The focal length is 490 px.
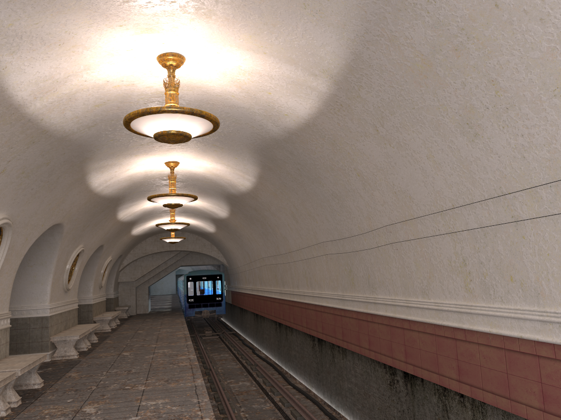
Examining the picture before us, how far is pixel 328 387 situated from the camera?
975 centimetres

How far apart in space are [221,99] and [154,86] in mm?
882

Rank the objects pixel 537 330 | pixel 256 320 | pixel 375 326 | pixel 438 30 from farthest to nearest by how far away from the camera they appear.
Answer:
pixel 256 320, pixel 375 326, pixel 537 330, pixel 438 30

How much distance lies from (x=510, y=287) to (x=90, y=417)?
501 cm

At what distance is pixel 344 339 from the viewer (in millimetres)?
8458

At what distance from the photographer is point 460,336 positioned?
5.04m

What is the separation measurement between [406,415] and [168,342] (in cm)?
798

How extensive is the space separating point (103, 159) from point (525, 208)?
6780 mm

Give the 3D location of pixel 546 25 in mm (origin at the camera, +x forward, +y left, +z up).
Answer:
(2931, -1605, 1116)

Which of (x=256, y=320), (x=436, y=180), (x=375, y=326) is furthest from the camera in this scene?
(x=256, y=320)

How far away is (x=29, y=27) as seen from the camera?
4006mm

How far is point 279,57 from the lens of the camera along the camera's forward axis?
498 cm

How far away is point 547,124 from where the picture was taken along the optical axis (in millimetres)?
3365

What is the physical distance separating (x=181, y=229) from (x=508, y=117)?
2058 cm

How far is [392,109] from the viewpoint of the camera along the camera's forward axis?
4.72 m

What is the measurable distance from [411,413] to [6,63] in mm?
6069

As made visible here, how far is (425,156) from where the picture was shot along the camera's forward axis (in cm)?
481

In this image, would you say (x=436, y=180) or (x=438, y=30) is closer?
(x=438, y=30)

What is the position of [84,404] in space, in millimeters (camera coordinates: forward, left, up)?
(6599, 2668, -2646)

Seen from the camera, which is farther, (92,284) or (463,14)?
(92,284)

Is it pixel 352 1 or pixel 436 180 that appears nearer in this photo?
pixel 352 1

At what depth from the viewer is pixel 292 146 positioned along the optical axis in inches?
280

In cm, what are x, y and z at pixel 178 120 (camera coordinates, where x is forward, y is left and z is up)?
(487, 103, 90)
